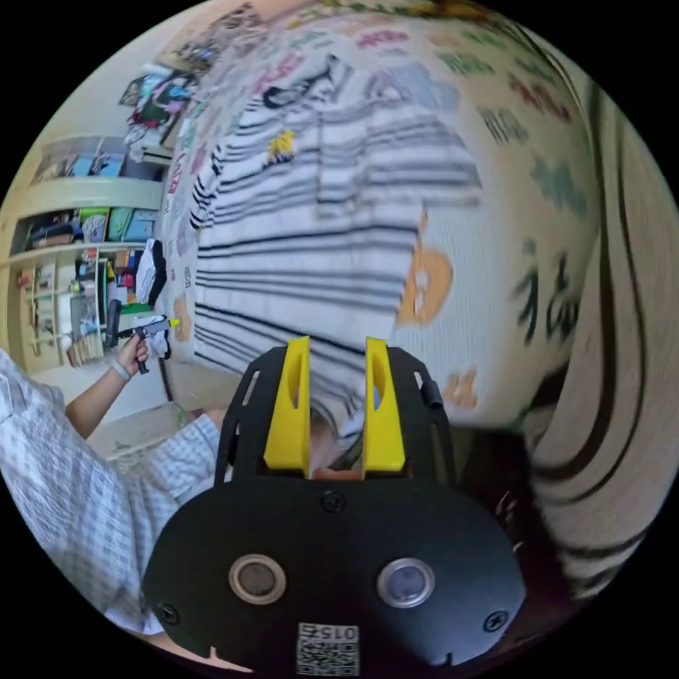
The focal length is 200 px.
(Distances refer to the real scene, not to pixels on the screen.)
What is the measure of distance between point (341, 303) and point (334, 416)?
15.6cm

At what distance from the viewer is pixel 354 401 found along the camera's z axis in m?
0.256

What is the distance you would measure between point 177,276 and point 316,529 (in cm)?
70.4

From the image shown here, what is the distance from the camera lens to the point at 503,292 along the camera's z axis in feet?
0.510

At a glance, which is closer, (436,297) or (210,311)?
(436,297)

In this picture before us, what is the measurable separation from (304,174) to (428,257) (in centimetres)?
20.6

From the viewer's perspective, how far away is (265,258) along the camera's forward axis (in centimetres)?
28.8

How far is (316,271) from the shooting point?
250 millimetres

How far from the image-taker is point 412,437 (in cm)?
6.5

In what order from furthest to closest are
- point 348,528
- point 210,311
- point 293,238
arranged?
1. point 210,311
2. point 293,238
3. point 348,528

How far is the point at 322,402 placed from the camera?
0.932 ft

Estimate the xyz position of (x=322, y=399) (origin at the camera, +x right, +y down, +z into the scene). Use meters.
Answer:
(-0.025, 0.085, 0.283)

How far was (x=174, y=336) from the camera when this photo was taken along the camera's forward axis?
0.568 m

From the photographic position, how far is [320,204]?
23.0 cm

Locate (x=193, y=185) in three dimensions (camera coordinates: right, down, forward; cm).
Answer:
(-42.5, -45.2, 40.5)

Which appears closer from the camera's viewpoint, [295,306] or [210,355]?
[295,306]

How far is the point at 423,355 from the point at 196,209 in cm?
59.5

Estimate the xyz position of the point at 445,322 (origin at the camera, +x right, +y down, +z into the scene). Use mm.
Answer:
(105, -17, 189)

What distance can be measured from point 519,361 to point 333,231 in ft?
0.820

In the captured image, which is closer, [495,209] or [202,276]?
[495,209]

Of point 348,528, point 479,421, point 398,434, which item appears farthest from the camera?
point 479,421

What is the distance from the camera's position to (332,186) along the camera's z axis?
8.59 inches
